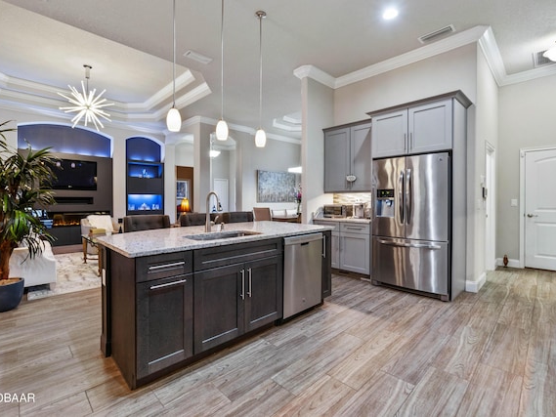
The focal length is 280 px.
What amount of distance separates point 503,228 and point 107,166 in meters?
8.81

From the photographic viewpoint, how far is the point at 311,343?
2470 millimetres

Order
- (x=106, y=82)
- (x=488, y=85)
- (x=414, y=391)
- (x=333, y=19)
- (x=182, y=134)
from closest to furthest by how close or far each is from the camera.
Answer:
(x=414, y=391)
(x=333, y=19)
(x=488, y=85)
(x=106, y=82)
(x=182, y=134)

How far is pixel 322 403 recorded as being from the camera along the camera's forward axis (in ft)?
5.74

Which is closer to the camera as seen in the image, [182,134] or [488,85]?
[488,85]

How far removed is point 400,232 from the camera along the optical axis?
3815 millimetres

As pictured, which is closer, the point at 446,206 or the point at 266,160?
the point at 446,206

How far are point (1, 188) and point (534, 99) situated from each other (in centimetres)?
760

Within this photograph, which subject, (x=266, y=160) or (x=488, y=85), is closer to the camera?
(x=488, y=85)

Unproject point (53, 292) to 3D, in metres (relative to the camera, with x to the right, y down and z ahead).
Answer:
(-2.98, 1.11, 3.66)

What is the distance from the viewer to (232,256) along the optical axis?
2276 millimetres

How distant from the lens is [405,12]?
10.8ft

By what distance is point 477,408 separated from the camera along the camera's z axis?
1.74 meters

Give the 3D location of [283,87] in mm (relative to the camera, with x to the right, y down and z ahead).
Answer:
(103, -2295, 5382)

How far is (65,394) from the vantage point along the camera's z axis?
1.77 meters

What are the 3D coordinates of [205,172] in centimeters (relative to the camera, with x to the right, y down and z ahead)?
(-178, -89, 690)

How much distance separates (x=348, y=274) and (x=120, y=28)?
472 cm

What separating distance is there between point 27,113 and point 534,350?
9.18 m

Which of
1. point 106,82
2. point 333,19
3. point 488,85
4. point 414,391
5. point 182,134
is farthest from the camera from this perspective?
point 182,134

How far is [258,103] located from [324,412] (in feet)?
18.8

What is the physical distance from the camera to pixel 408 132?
3799mm

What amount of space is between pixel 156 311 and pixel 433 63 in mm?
4625

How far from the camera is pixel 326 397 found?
1803 mm
